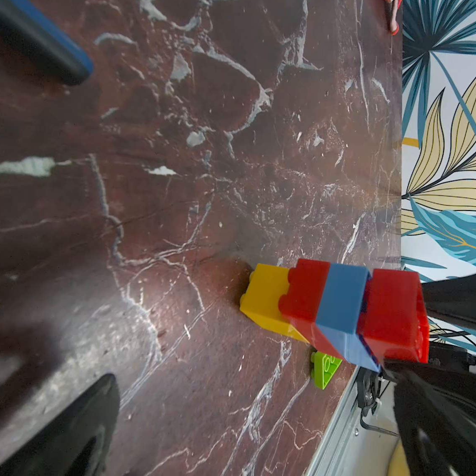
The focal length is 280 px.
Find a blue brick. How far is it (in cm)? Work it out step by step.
Location: (339, 306)
Opposite edges: (339, 263), (349, 361)
Size in pixels = sqrt((349 - 339)**2 + (361 - 263)**2) = 99 px
True size ~ 4.7 cm
Depth = focal length * true size / size in pixels = 280 * 4.7 / 99 = 13.3 cm
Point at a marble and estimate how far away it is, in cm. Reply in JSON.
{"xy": [70, 219], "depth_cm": 10.3}
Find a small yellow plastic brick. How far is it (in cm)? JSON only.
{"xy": [270, 276], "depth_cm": 17.4}
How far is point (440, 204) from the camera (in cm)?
65.7
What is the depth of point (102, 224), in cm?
11.3
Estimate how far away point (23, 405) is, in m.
0.094
